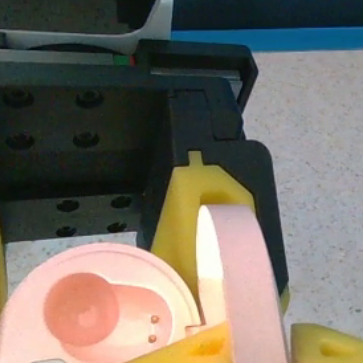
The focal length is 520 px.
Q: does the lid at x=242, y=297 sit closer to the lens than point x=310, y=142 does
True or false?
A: true
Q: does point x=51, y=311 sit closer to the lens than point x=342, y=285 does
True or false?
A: true
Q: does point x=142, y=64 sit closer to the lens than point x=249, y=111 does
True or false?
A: true
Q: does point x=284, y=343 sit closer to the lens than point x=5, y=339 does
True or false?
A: true
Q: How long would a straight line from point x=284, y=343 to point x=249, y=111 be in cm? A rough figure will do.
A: The estimated distance from point x=249, y=111 to point x=284, y=343 is 55 centimeters.
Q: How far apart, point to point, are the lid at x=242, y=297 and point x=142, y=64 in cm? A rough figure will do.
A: As the crow flies, the lid at x=242, y=297 to point x=142, y=64 is 8 centimeters.
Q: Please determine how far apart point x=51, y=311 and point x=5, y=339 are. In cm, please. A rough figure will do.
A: distance from point x=51, y=311 to point x=5, y=339 is roughly 1 centimeter
